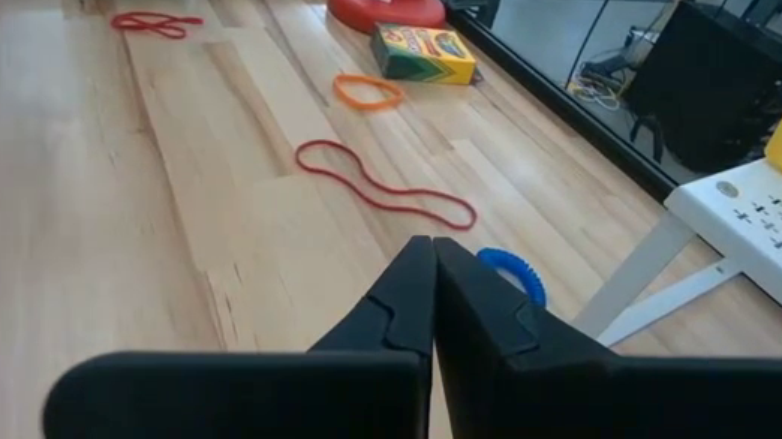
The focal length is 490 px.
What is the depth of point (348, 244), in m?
0.32
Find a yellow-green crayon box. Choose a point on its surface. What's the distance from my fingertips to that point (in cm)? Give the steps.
Where the fingertips would meet: pixel (439, 254), depth: about 10.9 cm
Yellow-green crayon box: pixel (421, 54), depth: about 49.2 cm
Ahead = object depth - fingertip depth = 49.2 - 10.9 = 38.3 cm
Right of the fingertips: about 1.9 cm
Down from the fingertips: about -13.8 cm
Distance = sqrt(ahead^2 + right^2 + down^2) = sqrt(38.3^2 + 1.9^2 + (-13.8)^2) = 40.8 cm
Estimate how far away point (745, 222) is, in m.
0.19
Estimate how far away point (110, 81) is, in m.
0.39
